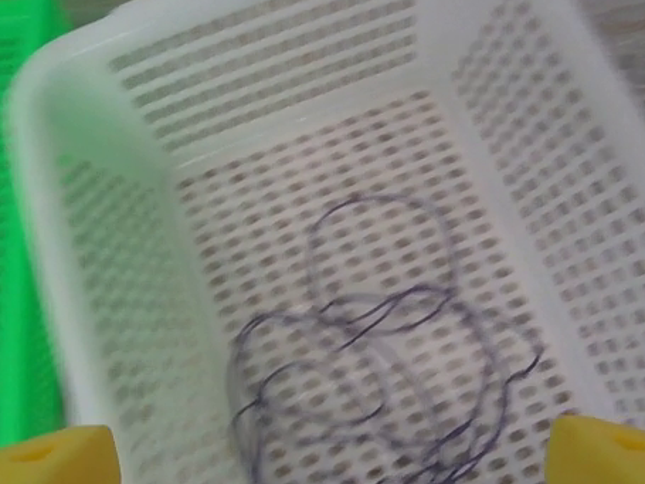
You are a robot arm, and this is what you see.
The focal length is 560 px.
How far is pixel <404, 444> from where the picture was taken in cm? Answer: 30.5 centimeters
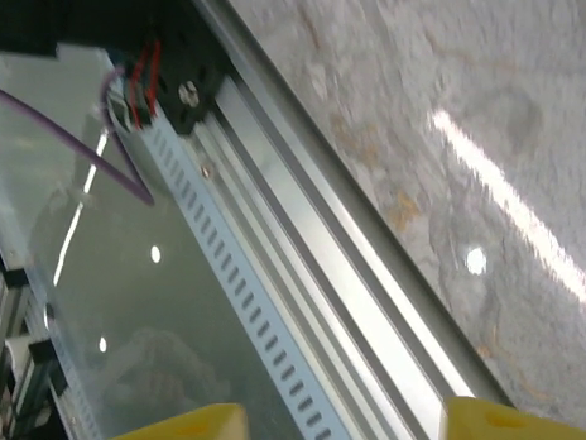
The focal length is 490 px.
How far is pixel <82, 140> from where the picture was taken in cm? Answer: 50.8 centimeters
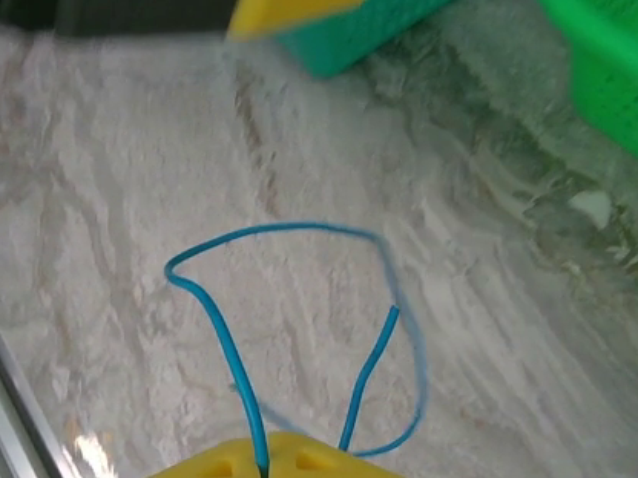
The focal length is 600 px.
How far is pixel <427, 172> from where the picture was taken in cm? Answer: 33.9 centimeters
